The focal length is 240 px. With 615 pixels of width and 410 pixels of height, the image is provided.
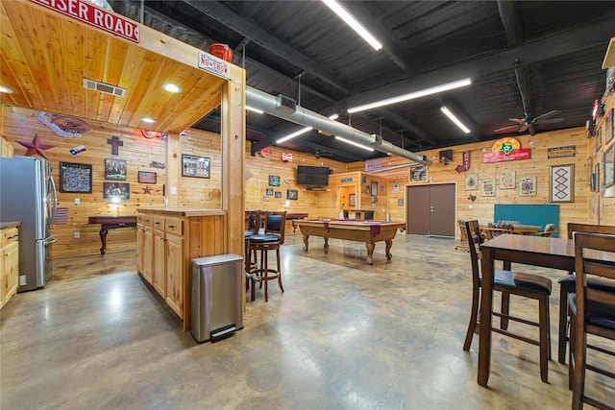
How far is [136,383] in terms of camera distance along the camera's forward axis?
1551mm

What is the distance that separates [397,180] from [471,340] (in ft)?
33.7

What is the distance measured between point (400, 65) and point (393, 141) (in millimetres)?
5557

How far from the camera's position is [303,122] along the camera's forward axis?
16.7 ft

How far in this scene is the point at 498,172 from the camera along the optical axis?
314 inches

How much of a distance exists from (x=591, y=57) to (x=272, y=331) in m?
6.39

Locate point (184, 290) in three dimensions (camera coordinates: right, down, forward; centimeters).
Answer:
(-113, 79, 218)

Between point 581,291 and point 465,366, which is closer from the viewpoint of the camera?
point 581,291

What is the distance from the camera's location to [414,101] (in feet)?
18.8

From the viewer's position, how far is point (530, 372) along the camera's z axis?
66.2 inches

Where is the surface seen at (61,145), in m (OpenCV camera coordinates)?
(-5.34, -1.30, 5.14)

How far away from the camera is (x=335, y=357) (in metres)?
1.83

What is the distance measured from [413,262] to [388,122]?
4481 mm

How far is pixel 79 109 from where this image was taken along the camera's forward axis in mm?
3328

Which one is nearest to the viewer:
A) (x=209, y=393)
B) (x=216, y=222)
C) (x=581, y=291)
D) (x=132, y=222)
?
(x=581, y=291)

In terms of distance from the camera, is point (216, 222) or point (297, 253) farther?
point (297, 253)

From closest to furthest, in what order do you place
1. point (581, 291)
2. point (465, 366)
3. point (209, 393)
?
point (581, 291), point (209, 393), point (465, 366)

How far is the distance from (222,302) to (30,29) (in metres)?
2.65

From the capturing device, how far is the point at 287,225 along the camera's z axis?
32.1 feet

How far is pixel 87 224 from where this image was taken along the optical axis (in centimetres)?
542

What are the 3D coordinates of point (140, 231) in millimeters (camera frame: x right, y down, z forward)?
(-2532, 409, 3588)

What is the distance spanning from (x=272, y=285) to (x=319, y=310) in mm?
1101

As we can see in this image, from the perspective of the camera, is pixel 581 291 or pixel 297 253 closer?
pixel 581 291
